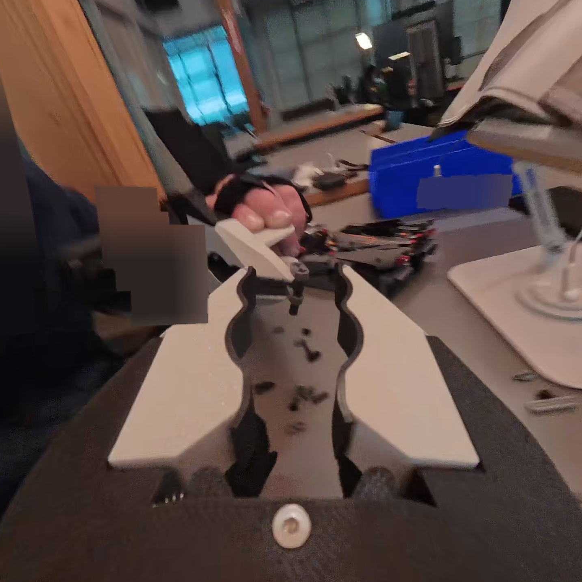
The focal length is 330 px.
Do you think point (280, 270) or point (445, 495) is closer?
point (445, 495)

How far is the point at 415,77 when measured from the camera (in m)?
1.671

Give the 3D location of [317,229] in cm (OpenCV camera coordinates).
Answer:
(4.5, -10.5, 56.4)

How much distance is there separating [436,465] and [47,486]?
7.1 cm

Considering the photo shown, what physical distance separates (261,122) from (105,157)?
15.291ft

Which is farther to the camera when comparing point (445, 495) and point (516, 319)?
point (516, 319)

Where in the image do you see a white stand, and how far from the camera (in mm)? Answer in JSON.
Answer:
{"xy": [518, 332], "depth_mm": 319}

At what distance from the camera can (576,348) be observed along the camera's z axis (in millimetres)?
286

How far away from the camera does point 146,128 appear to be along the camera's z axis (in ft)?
13.851

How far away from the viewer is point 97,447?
0.208 feet

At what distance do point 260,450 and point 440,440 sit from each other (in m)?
0.251

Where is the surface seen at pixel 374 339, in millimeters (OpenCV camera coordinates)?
(24, 14, 91)

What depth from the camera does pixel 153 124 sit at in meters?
1.327

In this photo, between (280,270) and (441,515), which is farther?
(280,270)

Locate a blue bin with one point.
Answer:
(433, 179)

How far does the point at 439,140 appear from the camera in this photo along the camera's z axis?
2.458 ft

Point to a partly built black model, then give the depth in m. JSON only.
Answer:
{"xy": [370, 247], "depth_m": 0.433}

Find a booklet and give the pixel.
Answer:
(581,57)

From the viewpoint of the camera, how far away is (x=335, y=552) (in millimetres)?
45

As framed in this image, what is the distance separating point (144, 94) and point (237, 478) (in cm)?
531.7

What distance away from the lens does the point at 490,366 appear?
0.298 m
